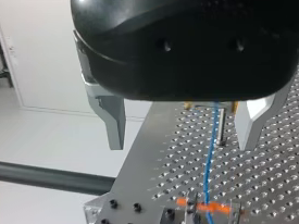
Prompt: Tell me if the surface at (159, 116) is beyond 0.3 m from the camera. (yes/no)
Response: yes

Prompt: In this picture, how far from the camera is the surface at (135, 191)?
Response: 0.43 m

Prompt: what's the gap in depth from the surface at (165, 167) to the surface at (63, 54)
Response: 1.15 m

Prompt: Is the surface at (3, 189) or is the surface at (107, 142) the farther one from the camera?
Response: the surface at (107, 142)

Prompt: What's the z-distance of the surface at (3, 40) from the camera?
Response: 1.65 m

